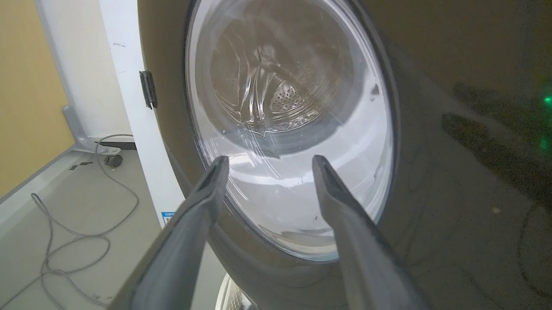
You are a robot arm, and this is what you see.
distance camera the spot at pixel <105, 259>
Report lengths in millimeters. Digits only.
569

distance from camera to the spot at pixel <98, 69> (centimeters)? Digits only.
82.5

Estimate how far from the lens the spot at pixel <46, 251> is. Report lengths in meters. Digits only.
0.570

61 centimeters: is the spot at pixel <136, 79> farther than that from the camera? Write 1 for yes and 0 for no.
0

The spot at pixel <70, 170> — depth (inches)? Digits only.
34.9

